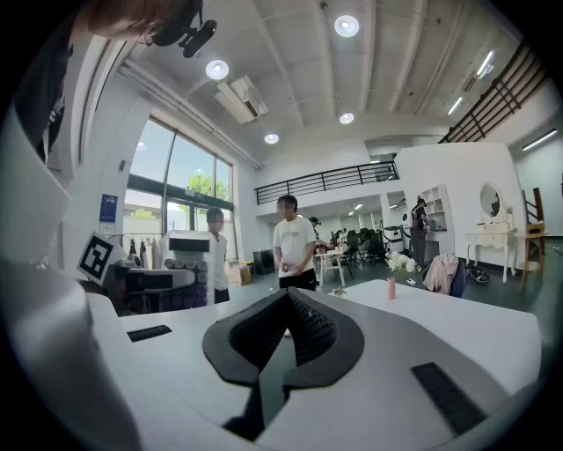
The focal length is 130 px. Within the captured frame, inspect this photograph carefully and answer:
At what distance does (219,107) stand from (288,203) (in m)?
4.67

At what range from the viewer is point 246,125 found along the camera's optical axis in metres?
4.45

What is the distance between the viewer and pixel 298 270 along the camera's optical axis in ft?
4.03

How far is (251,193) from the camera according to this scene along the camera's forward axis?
536.4 centimetres

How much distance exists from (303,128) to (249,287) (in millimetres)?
6431

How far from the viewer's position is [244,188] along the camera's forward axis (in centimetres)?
501.7

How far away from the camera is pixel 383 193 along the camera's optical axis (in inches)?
161.79

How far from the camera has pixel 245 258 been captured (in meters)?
4.55

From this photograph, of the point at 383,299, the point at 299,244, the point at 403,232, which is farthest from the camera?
the point at 403,232

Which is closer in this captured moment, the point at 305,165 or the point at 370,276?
the point at 370,276

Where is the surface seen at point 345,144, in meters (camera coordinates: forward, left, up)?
(4.686, -2.419, 3.277)

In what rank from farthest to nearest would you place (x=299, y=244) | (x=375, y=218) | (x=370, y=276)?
(x=375, y=218), (x=370, y=276), (x=299, y=244)

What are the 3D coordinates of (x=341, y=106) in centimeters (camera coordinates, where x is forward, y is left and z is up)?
(403.2, -222.5, 472.3)

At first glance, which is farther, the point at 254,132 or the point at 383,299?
the point at 254,132

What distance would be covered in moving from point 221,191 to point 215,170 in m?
0.77

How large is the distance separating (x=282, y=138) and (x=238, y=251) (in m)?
5.18

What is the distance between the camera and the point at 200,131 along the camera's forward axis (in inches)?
124.58

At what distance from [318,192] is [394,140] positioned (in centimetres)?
482.3

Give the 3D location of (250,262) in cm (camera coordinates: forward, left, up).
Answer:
(430.9, 121.5, -131.8)

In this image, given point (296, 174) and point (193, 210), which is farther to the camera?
point (296, 174)

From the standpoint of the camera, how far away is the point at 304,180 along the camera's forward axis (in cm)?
512.3

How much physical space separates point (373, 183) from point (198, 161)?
19.748 ft

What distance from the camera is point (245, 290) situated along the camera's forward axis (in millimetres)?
3197
